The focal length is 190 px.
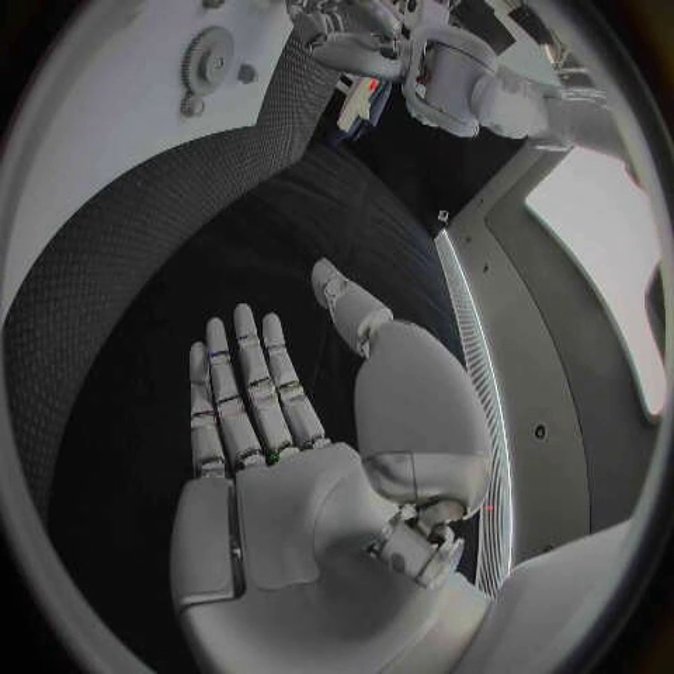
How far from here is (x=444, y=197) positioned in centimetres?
214.9

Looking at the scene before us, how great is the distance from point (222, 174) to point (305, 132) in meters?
0.359

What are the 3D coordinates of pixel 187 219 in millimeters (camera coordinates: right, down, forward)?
(-218, -142, 218)

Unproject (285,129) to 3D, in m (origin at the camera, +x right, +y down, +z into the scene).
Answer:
(-0.106, -0.385, 0.334)

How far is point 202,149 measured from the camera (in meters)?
0.164

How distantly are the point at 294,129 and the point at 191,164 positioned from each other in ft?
1.092

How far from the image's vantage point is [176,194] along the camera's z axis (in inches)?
6.55

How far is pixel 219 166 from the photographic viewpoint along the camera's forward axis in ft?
0.720

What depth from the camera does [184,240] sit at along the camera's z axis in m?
0.239

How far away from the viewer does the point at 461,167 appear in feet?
6.142

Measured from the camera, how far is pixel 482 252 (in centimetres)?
170.4

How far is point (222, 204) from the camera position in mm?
295

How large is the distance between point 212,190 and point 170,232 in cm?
9.3

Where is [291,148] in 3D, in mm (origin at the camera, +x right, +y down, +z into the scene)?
(-115, -435, 437)

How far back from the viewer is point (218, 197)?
26.8cm
